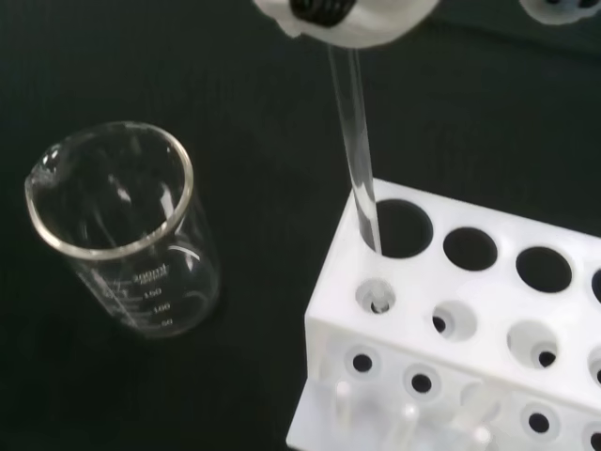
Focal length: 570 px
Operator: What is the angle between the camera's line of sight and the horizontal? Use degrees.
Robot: 59
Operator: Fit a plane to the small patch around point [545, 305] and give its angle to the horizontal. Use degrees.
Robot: 1
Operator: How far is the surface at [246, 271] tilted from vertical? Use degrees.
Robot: 90
